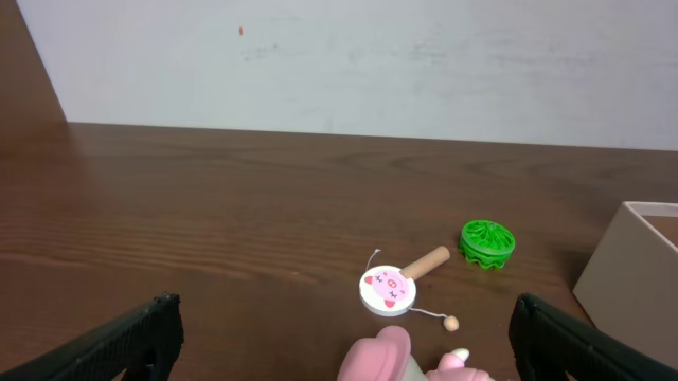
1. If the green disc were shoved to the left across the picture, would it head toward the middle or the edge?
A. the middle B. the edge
A
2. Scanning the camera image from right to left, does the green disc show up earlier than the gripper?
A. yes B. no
A
